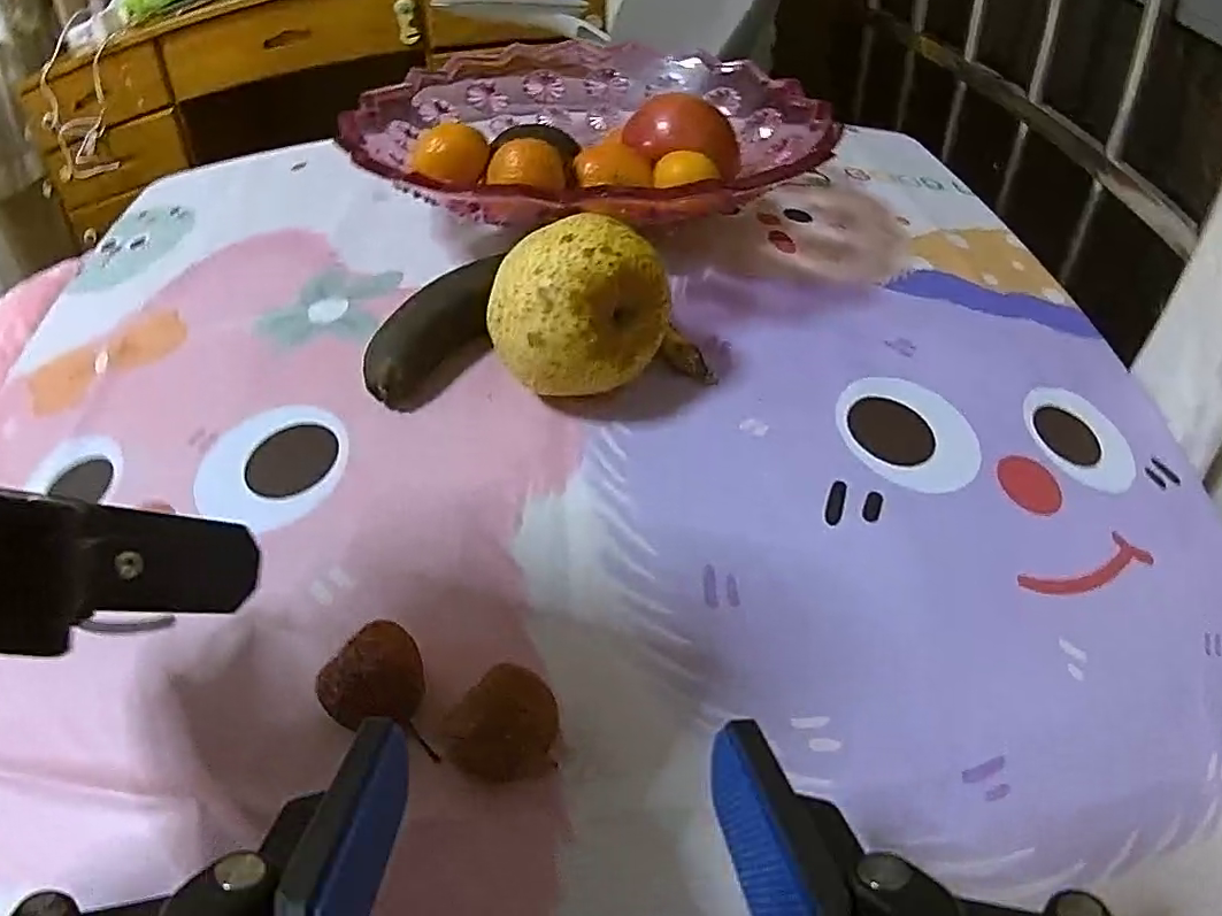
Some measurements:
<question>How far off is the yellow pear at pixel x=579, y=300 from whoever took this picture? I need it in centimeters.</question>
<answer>23.1</answer>
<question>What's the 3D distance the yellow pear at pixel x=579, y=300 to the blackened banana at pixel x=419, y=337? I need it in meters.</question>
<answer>0.078</answer>
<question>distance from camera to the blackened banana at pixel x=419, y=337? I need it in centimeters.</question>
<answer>27.5</answer>
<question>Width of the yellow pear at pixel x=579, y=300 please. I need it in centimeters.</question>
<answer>6.9</answer>
